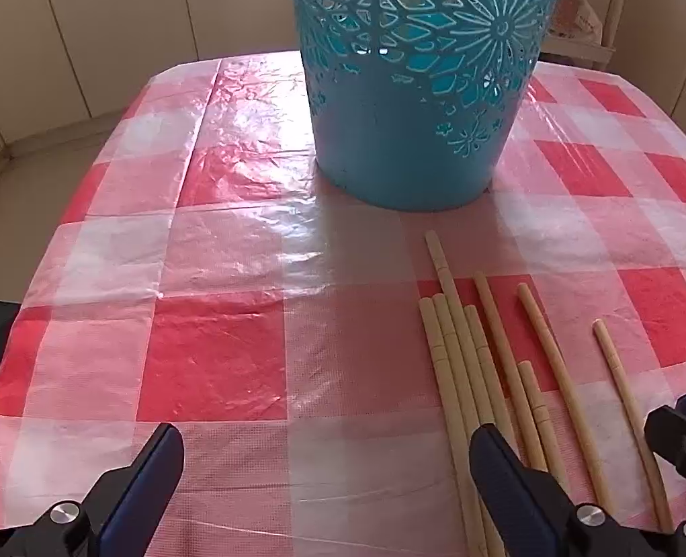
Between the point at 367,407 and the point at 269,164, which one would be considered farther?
the point at 269,164

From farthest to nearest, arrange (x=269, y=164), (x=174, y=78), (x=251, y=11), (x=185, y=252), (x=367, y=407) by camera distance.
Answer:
1. (x=251, y=11)
2. (x=174, y=78)
3. (x=269, y=164)
4. (x=185, y=252)
5. (x=367, y=407)

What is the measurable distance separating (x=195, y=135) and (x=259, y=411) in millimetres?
199

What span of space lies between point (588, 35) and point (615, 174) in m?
0.83

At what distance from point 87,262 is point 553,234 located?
0.25 m

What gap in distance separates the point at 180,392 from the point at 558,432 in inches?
5.83

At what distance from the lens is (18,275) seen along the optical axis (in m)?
0.77

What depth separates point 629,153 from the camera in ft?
0.86

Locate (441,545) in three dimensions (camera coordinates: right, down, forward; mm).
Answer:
(34, 87, 113)

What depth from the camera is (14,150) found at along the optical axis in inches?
42.49

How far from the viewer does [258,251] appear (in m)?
0.19

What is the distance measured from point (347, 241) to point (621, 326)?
5.59 inches

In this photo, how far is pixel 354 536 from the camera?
11.6 centimetres

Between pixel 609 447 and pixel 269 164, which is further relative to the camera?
pixel 269 164

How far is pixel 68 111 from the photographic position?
1.03 metres

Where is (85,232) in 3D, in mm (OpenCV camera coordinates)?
(-143, -29, 199)

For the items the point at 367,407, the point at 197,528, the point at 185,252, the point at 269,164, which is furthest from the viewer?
the point at 269,164

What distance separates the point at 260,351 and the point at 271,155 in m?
0.13

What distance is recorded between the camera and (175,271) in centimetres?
18.3

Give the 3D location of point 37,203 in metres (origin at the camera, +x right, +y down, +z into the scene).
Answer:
(-0.858, -0.238, 0.928)

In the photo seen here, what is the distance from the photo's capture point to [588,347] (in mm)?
161

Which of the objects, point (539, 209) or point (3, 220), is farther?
point (3, 220)

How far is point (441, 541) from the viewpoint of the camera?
11.4 centimetres
